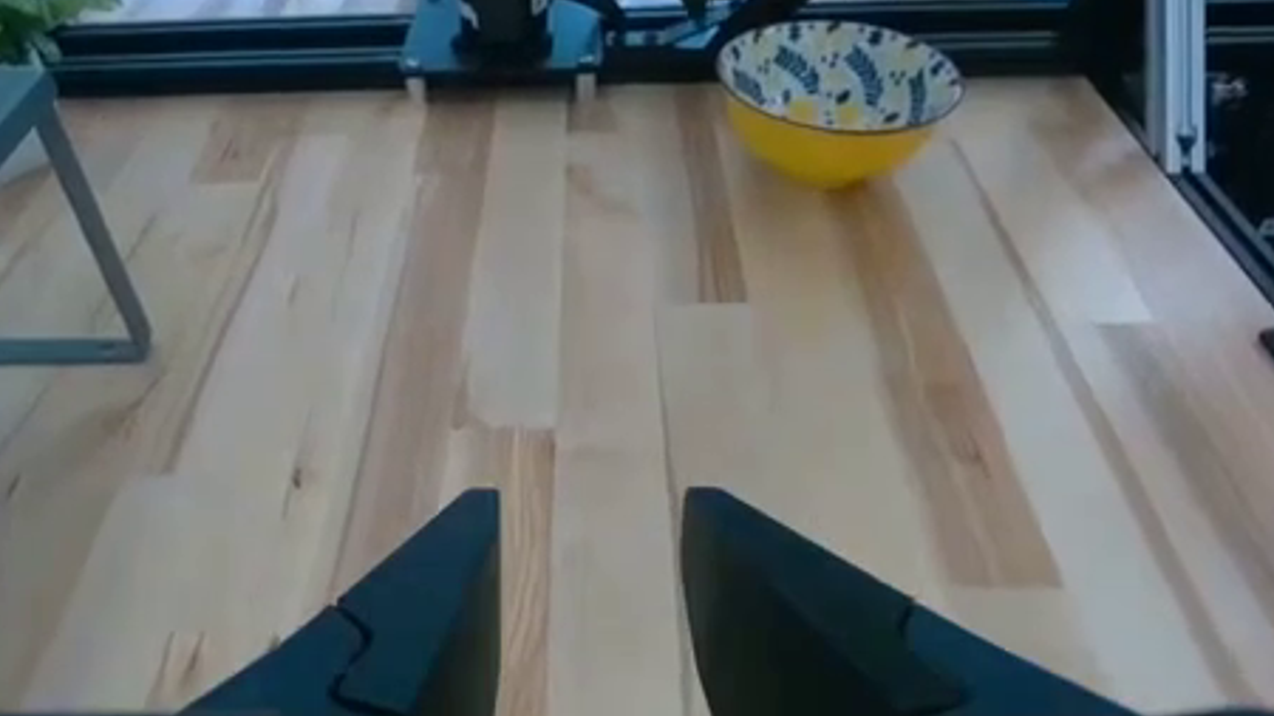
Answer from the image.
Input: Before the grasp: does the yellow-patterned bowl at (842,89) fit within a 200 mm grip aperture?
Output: Yes
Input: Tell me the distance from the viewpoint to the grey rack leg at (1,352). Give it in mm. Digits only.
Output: 427
